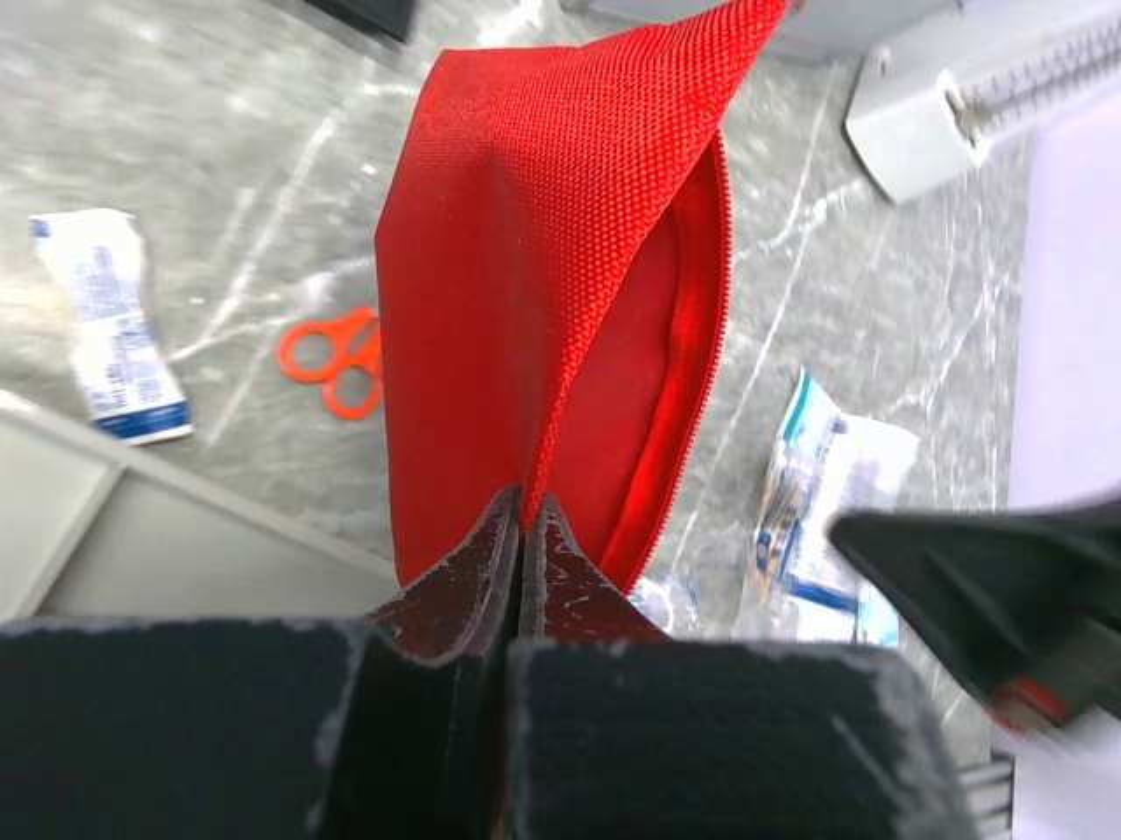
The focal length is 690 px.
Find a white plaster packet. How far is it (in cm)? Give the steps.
Pixel: (91, 249)
Endpoints: (78, 210), (151, 442)
Size in the image = sqrt((151 - 78)^2 + (442 - 210)^2) = 243 px
Actual size: about 8.4 cm
Distance = focal length * actual size / size in the image = 690 * 8.4 / 243 = 23.9 cm
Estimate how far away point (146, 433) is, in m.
0.247
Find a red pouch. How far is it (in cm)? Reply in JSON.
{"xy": [554, 235], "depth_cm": 11.9}
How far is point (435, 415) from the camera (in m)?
0.165
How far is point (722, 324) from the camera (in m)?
0.170
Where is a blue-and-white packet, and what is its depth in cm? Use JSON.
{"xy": [838, 462], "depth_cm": 51.5}
